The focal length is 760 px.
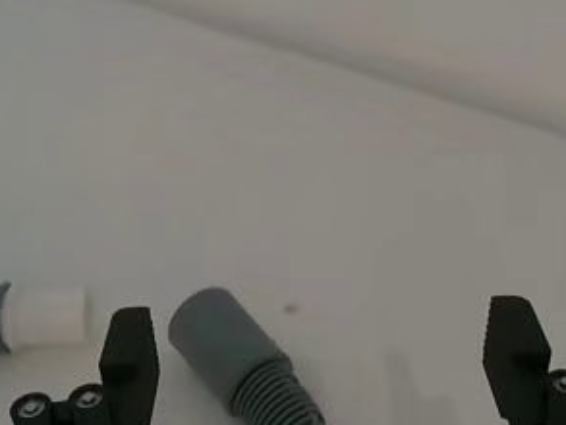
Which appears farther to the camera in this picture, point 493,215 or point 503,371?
point 493,215

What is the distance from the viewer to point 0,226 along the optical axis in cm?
30.1

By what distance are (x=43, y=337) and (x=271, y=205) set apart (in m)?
0.105

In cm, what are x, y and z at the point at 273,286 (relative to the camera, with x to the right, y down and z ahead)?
(-0.4, 2.8, 28.3)

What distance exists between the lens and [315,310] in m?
0.275

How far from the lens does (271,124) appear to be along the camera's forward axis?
0.348 meters

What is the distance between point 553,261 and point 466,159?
6.3cm

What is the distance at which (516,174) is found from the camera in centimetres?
32.7

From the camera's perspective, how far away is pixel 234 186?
319mm

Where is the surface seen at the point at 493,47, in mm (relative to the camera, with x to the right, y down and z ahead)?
(95, -74, 345)

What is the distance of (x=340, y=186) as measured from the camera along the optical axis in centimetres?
32.0

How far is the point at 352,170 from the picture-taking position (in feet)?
1.072

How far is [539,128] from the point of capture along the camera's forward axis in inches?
13.72

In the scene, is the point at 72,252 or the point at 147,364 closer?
the point at 147,364

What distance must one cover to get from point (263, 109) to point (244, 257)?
0.091m

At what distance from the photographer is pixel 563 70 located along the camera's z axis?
0.336 meters

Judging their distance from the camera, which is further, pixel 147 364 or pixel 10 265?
pixel 10 265

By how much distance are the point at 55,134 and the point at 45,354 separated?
11.8 centimetres

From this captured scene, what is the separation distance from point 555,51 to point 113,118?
0.652 ft

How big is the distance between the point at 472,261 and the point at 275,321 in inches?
3.20

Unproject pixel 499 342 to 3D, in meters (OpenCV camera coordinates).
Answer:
(0.047, 0.028, 0.163)
